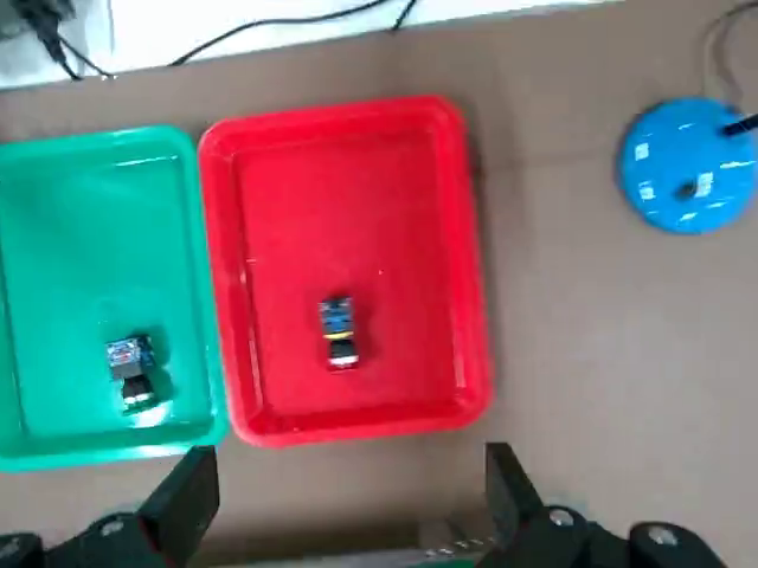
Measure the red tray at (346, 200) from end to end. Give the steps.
Real span ≈ 32.9 cm
Edge pixels: (328, 108), (365, 437)
Span in pixels = √((365 - 328)² + (437 - 108)²) = 331 px
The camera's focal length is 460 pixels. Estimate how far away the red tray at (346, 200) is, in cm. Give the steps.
Depth = focal length · real span / span in pixels = 460 · 32.9 / 331 = 45.7 cm
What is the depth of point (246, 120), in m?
0.455
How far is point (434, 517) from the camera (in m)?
0.487
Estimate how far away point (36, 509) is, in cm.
49.7
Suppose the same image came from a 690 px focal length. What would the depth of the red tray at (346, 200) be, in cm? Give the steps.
Depth = focal length · real span / span in pixels = 690 · 32.9 / 331 = 68.6 cm
